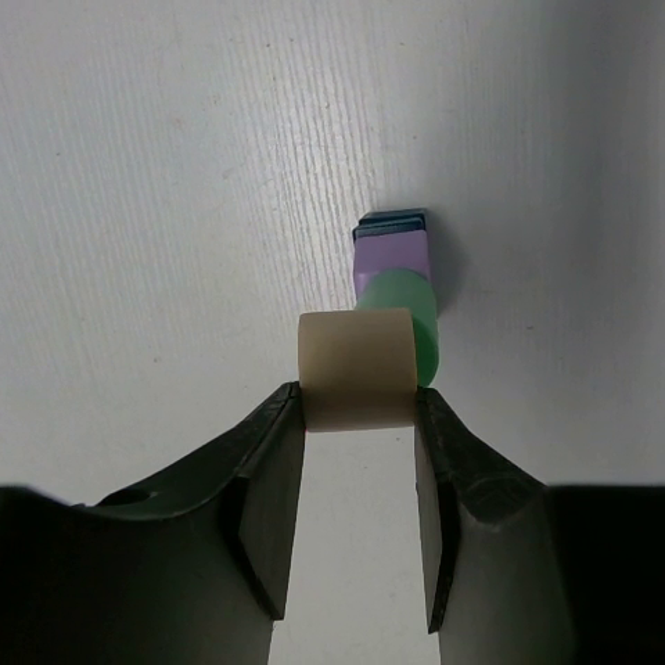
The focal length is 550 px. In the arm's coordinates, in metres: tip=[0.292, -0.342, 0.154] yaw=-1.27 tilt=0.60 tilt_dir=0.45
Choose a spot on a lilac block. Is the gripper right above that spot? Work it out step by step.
Lilac block: at (391, 256)
Spot straight below the gripper: (360, 398)
Offset right in the picture ≈ 0.001 m
Offset up in the picture ≈ 0.027 m
Picture right, in the arm's axes = (cos(yaw), sin(yaw)) = (cos(-1.27), sin(-1.27)) = (0.296, -0.955)
Picture up, in the arm's axes = (-sin(yaw), cos(yaw)) = (0.955, 0.296)
Move = offset right * picture right + offset up * picture up = 0.001 * (0.296, -0.955) + 0.027 * (0.955, 0.296) = (0.026, 0.007) m
Target = tip + move = (0.292, -0.342) + (0.026, 0.007) = (0.318, -0.335) m
Length of the move = sqrt(0.026^2 + 0.007^2) = 0.027 m
Lined up (within 0.02 m)? 0.027 >= 0.02, so no
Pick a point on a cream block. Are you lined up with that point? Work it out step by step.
Cream block: at (355, 369)
Spot straight below the gripper: (360, 398)
Offset right in the picture ≈ -0.001 m
Offset up in the picture ≈ 0.011 m
Picture right, in the arm's axes = (cos(yaw), sin(yaw)) = (cos(-1.27), sin(-1.27)) = (0.296, -0.955)
Picture up, in the arm's axes = (-sin(yaw), cos(yaw)) = (0.955, 0.296)
Move = offset right * picture right + offset up * picture up = -0.001 * (0.296, -0.955) + 0.011 * (0.955, 0.296) = (0.010, 0.004) m
Target = tip + move = (0.292, -0.342) + (0.010, 0.004) = (0.302, -0.338) m
Length of the move = sqrt(0.010^2 + 0.004^2) = 0.011 m
Lined up (within 0.02 m)? 0.011 < 0.02, so yes
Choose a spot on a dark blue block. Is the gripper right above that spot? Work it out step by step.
Dark blue block: at (391, 220)
Spot straight below the gripper: (360, 398)
Offset right in the picture ≈ -0.001 m
Offset up in the picture ≈ 0.039 m
Picture right, in the arm's axes = (cos(yaw), sin(yaw)) = (cos(-1.27), sin(-1.27)) = (0.296, -0.955)
Picture up, in the arm's axes = (-sin(yaw), cos(yaw)) = (0.955, 0.296)
Move = offset right * picture right + offset up * picture up = -0.001 * (0.296, -0.955) + 0.039 * (0.955, 0.296) = (0.037, 0.012) m
Target = tip + move = (0.292, -0.342) + (0.037, 0.012) = (0.329, -0.330) m
Length of the move = sqrt(0.037^2 + 0.012^2) = 0.039 m
Lined up (within 0.02 m)? 0.039 >= 0.02, so no
